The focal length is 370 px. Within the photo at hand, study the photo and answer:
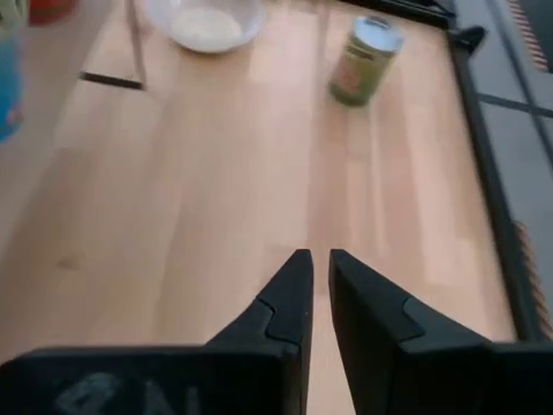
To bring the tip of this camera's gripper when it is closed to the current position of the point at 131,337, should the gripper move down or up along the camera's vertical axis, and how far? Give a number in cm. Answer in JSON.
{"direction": "down", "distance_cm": 9.4}

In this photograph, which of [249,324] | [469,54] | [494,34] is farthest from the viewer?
[494,34]

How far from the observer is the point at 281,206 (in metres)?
0.423

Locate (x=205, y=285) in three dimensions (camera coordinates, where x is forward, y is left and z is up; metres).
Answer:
(0.363, 0.068, -0.075)

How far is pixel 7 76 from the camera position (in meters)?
0.210

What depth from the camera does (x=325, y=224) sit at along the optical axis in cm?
42.2

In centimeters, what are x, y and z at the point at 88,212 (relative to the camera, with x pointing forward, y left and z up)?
(37.6, 18.7, -0.5)

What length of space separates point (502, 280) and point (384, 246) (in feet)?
0.499

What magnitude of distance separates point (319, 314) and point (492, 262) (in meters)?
0.234

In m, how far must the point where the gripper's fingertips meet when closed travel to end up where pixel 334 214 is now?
0.327

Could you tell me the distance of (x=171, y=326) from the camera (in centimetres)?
33.8

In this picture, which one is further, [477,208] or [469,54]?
[469,54]

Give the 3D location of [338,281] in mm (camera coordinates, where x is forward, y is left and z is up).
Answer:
(92, -15, -18)

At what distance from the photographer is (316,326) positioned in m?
0.363

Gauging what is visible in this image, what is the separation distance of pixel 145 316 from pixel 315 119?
31.9 cm

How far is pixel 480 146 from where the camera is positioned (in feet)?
1.714

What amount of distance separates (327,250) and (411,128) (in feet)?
0.808

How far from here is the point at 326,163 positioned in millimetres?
468

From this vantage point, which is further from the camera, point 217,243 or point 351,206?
point 351,206

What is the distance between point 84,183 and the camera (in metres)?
0.391

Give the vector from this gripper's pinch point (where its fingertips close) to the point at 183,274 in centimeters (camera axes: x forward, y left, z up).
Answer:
(25.4, 10.3, -4.7)

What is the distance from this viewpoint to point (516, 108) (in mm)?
2071

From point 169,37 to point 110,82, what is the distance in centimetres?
11.6

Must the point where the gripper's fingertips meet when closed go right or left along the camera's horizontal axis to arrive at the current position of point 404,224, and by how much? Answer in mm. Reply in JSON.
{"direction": "right", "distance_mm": 140}

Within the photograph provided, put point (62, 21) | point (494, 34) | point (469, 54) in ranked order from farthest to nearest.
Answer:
point (494, 34)
point (469, 54)
point (62, 21)

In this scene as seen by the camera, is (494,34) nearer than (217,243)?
No

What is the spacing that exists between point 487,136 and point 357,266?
543 millimetres
